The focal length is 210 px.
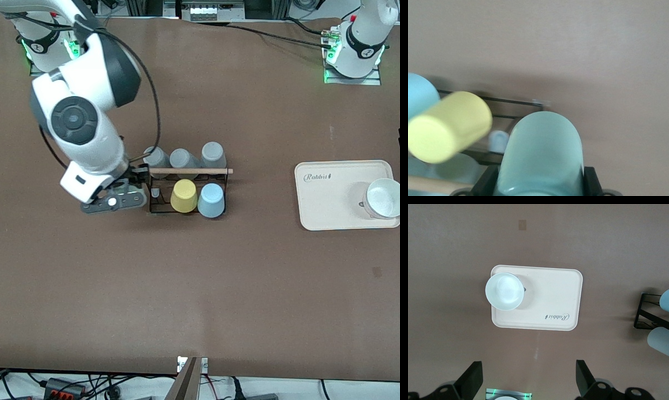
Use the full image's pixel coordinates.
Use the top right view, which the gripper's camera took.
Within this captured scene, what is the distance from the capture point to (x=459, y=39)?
0.374 meters

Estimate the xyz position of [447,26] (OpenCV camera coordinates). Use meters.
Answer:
(-0.153, -0.120, 0.371)

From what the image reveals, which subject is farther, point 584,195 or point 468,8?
point 468,8

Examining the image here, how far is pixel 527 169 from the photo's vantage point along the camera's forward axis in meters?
0.126

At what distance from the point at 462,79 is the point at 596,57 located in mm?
239

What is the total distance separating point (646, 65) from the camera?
353 mm

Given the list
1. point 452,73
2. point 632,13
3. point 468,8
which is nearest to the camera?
point 632,13

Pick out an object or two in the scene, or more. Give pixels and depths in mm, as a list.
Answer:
- green cup (538, 169): 124 mm

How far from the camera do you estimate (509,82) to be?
0.381m

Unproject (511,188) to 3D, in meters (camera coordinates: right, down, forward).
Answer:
(-0.015, 0.050, 0.117)

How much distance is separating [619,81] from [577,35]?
10.9cm

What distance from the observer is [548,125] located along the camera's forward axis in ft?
0.572

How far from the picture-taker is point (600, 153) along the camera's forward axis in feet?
1.290

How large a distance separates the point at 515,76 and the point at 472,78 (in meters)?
0.078

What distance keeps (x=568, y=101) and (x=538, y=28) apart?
13.6 cm

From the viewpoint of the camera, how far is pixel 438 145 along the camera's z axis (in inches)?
9.26

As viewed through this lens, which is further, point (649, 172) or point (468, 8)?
point (649, 172)

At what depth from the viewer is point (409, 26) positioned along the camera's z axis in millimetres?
377
